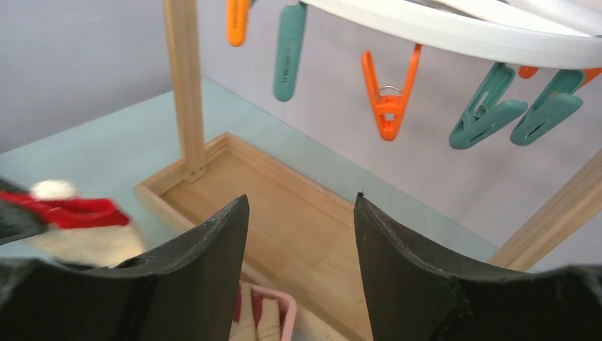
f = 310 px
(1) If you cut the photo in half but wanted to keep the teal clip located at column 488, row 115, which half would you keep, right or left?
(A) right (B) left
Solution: (A) right
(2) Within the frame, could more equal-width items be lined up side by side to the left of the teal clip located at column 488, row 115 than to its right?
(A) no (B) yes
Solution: (B) yes
